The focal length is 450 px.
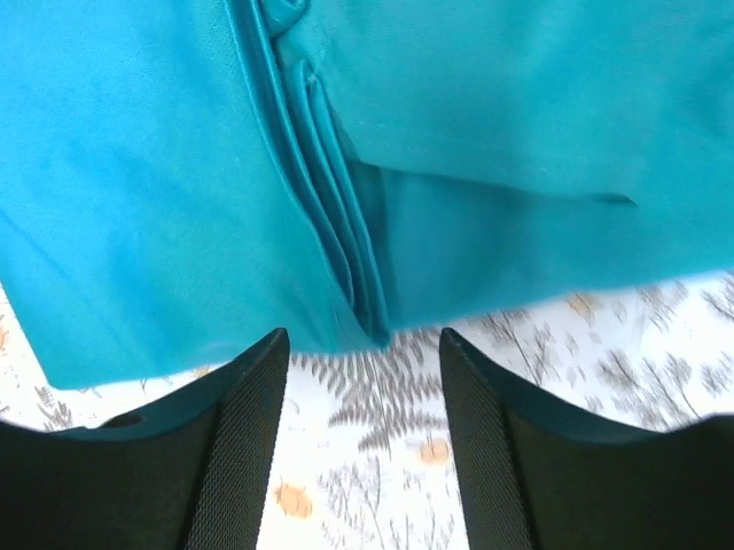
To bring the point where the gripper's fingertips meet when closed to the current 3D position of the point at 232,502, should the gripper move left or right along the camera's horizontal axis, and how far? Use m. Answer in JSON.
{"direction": "left", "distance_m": 0.025}

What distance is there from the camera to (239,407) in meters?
0.091

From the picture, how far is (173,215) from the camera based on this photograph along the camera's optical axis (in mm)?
194

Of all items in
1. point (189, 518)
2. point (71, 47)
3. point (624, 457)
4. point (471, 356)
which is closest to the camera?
point (624, 457)

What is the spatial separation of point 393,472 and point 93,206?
188mm

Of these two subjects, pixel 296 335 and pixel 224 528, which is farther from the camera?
pixel 296 335

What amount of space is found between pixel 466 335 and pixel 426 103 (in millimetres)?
99

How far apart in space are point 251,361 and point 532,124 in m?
0.131

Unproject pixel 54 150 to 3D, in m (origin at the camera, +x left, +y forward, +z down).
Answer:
(0.139, 0.198, -0.057)

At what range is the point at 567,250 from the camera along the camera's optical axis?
17.9cm

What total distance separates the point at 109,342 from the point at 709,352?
26.5 centimetres

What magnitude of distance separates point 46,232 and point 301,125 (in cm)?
13.3

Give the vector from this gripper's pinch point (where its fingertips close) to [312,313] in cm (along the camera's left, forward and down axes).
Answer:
(2.2, 4.3, -0.5)

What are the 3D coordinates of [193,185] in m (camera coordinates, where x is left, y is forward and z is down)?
(0.073, 0.189, -0.040)

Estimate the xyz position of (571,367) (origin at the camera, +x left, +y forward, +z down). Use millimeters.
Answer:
(-89, 195, 38)

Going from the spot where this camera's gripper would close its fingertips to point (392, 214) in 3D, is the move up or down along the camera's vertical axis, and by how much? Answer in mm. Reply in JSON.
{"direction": "up", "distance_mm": 46}

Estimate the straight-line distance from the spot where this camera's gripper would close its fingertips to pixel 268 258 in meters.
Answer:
0.064

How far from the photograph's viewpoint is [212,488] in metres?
0.077

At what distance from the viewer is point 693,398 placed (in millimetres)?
188

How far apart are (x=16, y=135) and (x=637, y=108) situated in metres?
0.258

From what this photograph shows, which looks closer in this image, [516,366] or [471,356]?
[471,356]

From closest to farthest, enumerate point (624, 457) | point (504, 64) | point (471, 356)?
point (624, 457)
point (471, 356)
point (504, 64)

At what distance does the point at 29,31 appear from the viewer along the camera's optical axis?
18.8 centimetres

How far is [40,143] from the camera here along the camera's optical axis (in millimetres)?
198

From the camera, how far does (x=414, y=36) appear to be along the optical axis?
6.34 inches

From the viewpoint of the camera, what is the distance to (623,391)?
0.192m

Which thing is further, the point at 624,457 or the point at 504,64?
the point at 504,64
